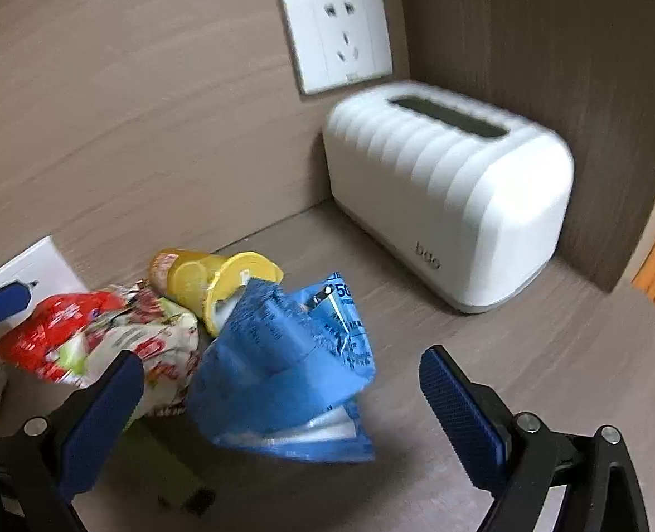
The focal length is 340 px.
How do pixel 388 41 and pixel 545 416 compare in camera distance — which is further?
pixel 388 41

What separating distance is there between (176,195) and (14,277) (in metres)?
0.148

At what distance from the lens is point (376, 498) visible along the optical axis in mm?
136

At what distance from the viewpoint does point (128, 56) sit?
155 mm

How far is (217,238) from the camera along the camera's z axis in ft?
0.881

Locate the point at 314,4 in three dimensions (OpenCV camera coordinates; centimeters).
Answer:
(-0.2, -18.4, 19.0)

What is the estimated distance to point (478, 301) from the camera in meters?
0.184

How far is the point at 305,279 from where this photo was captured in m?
0.243

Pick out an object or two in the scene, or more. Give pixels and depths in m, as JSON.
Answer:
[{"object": "red snack wrapper", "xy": [54, 328], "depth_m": 0.163}, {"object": "blue plastic bag", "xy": [289, 373], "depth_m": 0.117}, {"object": "white toaster", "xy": [445, 189], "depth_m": 0.164}]

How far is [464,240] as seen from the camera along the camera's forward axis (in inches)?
6.49

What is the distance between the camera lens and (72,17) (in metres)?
0.117

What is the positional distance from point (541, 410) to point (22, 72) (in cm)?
36.2

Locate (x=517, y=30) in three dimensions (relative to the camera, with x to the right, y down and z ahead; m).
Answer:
(0.130, -0.149, 0.157)

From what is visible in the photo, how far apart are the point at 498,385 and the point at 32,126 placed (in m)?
0.322

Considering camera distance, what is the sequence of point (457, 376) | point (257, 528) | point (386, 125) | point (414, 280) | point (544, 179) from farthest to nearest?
point (414, 280)
point (386, 125)
point (544, 179)
point (257, 528)
point (457, 376)

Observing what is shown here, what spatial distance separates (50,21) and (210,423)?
24.3 centimetres

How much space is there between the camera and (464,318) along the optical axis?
0.202m

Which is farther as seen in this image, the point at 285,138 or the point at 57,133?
the point at 285,138
